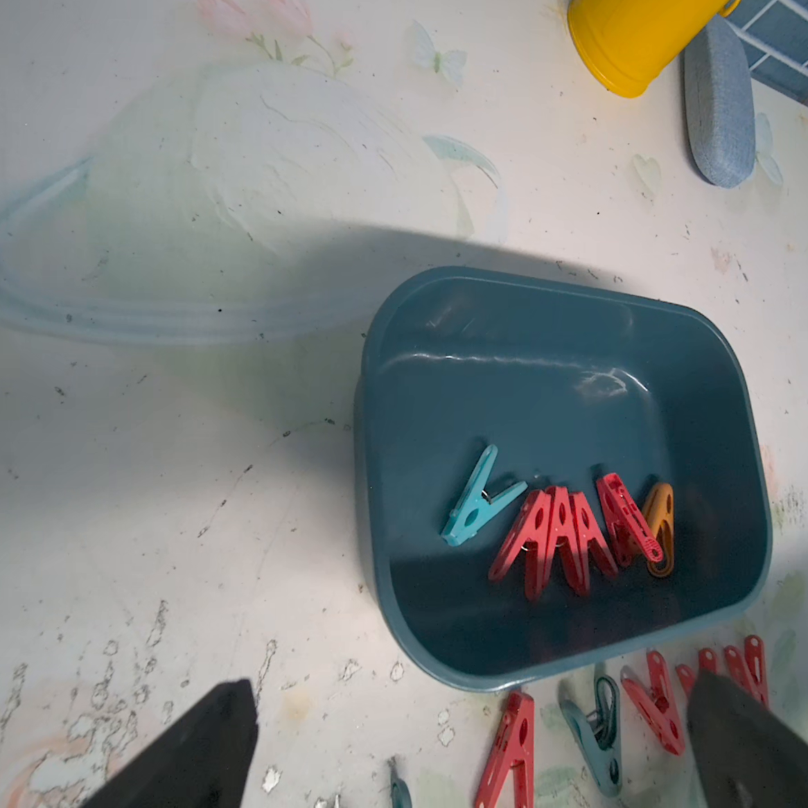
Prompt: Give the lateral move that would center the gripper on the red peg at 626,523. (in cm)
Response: 9.5cm to the right

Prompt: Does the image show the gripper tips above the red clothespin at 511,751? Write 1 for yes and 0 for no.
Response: 1

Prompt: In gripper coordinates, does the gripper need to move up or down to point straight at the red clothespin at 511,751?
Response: down

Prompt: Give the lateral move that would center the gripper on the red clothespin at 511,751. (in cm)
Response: 1.9cm to the right

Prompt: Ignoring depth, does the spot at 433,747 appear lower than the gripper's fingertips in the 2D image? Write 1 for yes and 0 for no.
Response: 1

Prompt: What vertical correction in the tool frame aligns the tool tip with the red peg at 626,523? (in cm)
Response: 9.7cm down

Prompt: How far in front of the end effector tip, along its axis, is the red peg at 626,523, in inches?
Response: 6.5in

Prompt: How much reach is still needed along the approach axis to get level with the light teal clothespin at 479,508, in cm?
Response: 13.8cm

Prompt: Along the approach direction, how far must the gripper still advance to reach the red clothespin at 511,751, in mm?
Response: 76mm

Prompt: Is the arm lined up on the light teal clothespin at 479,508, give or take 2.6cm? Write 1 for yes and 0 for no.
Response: 0

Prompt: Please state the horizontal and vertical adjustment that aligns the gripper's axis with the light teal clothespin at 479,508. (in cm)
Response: 0.3cm to the right; 6.5cm down

